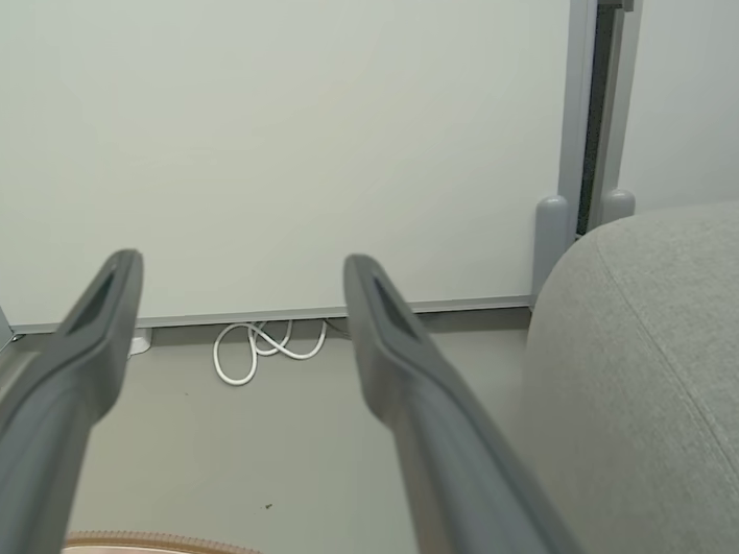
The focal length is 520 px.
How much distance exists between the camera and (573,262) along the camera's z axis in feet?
1.634

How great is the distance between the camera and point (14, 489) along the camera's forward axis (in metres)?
0.055

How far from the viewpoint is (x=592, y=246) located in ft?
1.596

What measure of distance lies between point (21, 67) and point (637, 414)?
78.4 cm

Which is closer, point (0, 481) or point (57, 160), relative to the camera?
point (0, 481)

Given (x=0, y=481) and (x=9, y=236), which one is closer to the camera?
(x=0, y=481)

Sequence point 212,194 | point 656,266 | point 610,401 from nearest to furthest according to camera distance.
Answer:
point 610,401 < point 656,266 < point 212,194

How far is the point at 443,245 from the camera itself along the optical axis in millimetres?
793

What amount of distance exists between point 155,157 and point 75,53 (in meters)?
0.176

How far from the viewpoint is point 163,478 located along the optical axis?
67.6 cm

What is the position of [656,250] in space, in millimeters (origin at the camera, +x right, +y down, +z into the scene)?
(210, -21, 437)

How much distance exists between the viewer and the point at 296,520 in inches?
24.93

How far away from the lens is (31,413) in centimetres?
6.2

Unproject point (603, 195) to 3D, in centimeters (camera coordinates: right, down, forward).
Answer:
(30.5, -11.1, 76.2)

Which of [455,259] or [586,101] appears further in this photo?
[455,259]

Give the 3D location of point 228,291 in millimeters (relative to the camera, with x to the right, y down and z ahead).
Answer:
(-235, 26, 828)

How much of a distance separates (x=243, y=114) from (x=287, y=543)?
0.542 metres

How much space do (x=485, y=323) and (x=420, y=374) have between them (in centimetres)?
86.5

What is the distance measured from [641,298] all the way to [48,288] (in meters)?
0.856

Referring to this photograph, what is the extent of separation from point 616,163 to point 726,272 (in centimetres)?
38.5

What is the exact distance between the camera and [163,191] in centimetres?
72.4

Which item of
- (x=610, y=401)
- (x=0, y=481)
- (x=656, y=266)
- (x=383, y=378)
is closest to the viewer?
(x=0, y=481)

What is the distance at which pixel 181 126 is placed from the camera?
0.672 metres
